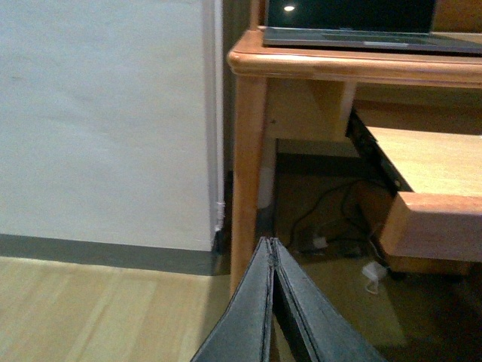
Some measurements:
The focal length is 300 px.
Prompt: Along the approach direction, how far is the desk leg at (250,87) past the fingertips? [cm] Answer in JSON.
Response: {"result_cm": 30.6}

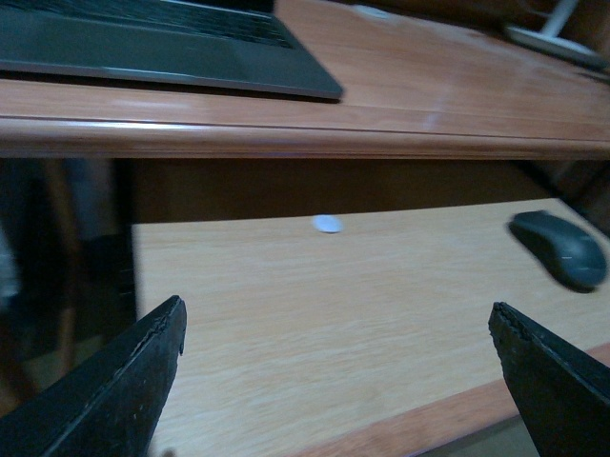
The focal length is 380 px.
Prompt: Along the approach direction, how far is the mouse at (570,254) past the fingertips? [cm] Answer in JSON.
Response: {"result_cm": 21.4}

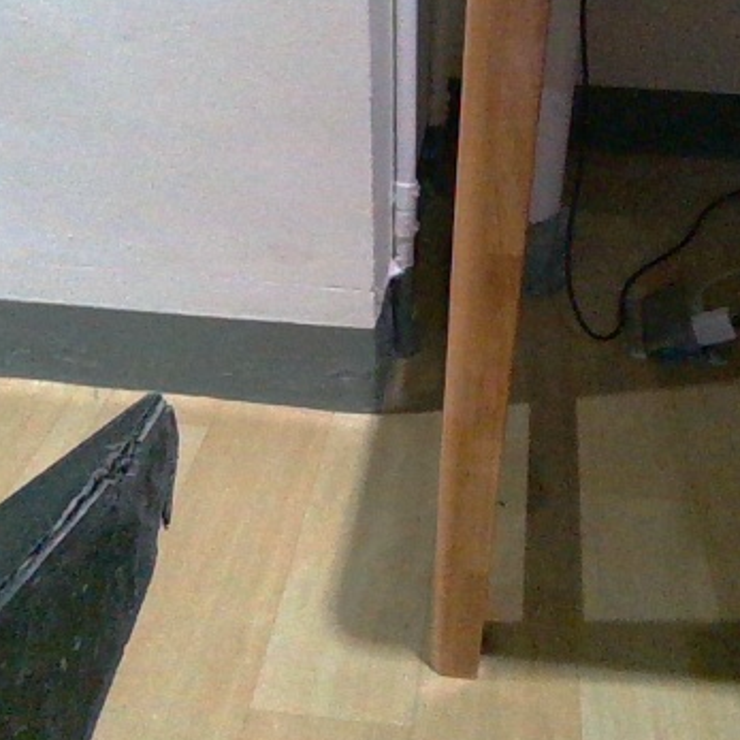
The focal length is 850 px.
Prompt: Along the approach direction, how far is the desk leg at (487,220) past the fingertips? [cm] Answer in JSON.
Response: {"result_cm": 32.0}

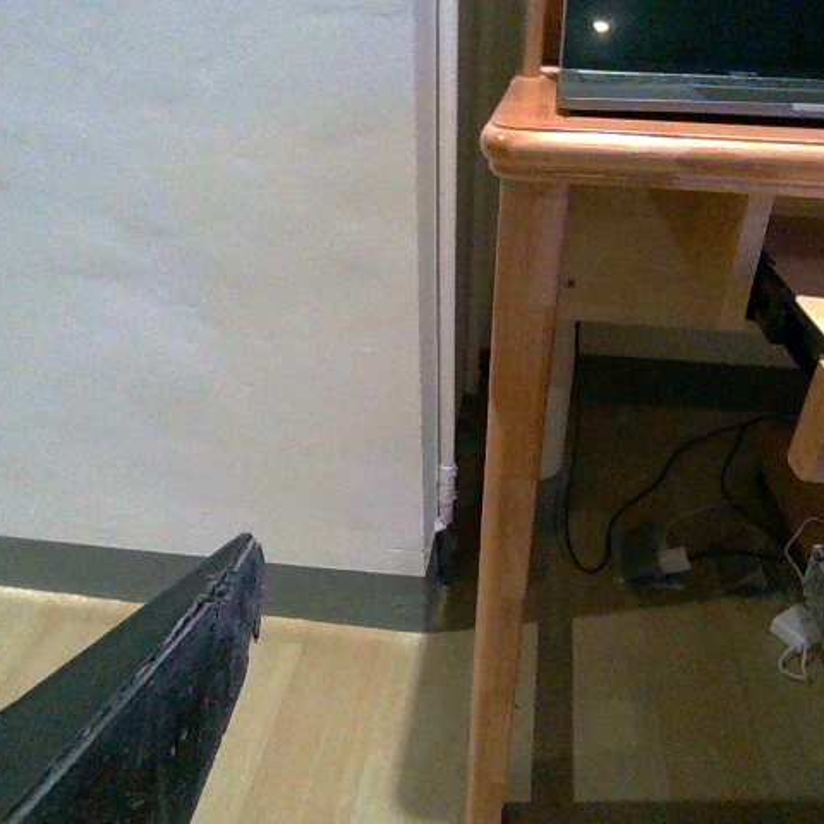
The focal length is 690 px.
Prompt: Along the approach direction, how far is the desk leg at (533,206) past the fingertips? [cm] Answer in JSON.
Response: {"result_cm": 30.7}

